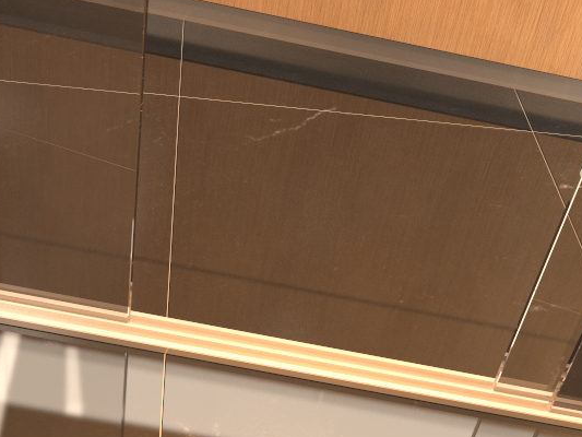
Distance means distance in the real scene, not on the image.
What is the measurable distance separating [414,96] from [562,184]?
0.51 m

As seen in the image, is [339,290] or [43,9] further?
[339,290]

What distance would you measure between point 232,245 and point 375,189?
1.43ft

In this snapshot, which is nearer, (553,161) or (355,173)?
(355,173)

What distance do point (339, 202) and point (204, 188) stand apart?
12.7 inches

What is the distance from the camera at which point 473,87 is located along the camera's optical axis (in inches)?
113

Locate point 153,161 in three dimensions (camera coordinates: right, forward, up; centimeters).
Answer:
(-33, 237, 14)

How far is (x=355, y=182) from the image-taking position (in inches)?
95.4

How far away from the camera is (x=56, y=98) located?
162cm

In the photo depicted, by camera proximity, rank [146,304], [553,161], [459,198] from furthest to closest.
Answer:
[553,161]
[459,198]
[146,304]

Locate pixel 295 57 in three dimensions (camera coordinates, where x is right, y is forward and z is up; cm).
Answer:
(1, 286, 47)

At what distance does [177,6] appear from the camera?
2900mm

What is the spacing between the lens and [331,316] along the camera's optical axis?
80.6 inches

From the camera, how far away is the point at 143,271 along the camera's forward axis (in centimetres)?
207

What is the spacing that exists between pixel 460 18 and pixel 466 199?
60cm

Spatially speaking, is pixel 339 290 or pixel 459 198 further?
pixel 459 198

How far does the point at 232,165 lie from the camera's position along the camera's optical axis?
2.40 meters

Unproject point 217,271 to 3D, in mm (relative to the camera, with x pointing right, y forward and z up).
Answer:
(-156, 2104, -114)

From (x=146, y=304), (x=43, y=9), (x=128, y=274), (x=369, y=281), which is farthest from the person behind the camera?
(x=369, y=281)

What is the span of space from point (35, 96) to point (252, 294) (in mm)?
660

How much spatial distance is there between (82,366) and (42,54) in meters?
0.61

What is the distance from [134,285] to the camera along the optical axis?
2.04m

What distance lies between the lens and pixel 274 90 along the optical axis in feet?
8.87
